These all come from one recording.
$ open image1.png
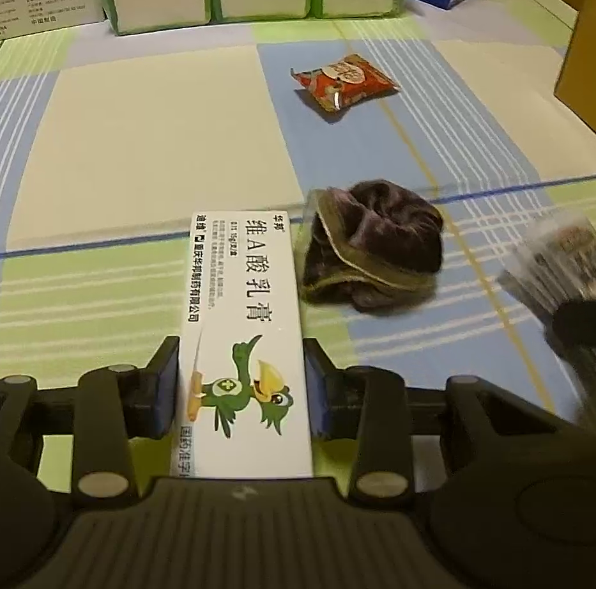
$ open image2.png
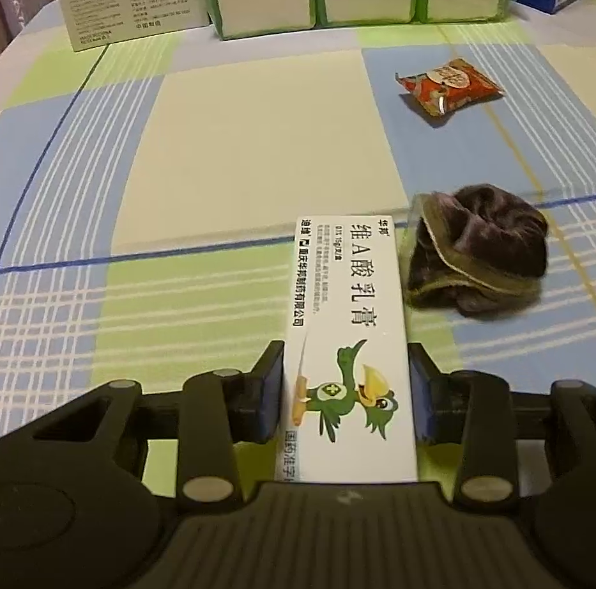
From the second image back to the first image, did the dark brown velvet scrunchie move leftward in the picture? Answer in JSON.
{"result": "yes"}
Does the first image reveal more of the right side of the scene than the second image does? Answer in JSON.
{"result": "yes"}
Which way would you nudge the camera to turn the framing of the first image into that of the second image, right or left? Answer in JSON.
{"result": "left"}
